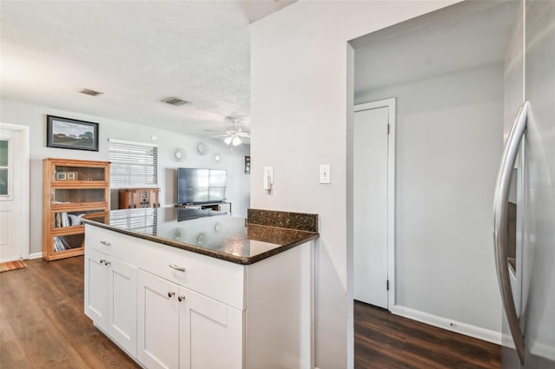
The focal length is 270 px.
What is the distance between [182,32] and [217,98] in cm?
167

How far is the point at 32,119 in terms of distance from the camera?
4.15 metres

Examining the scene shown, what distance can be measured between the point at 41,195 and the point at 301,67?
15.6 feet

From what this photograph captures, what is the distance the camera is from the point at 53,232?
413cm

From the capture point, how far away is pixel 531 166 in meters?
0.69

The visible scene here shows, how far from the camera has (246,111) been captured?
4467 mm

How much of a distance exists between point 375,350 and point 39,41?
11.8ft

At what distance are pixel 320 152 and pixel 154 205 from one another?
15.6 ft

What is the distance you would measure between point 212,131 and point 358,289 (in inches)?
183

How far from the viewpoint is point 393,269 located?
2544 mm

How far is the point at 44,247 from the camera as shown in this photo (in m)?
4.19

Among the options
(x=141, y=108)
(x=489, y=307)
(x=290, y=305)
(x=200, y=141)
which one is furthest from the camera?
(x=200, y=141)

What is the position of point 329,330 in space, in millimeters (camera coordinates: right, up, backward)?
(305, -853, -1556)

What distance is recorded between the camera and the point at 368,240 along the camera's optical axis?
2693 mm

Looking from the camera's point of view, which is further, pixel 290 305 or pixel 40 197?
pixel 40 197

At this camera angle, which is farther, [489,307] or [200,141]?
[200,141]

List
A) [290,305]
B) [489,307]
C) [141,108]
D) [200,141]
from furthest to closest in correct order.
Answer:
1. [200,141]
2. [141,108]
3. [489,307]
4. [290,305]

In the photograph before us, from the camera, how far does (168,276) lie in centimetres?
146

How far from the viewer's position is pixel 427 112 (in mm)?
2401

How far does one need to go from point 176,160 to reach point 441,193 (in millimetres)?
5398

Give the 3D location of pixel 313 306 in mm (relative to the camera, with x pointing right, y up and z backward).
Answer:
(219, -727, -1590)

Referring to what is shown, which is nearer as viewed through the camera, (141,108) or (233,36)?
(233,36)

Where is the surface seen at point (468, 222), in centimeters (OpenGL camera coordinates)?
(159, -32, -221)
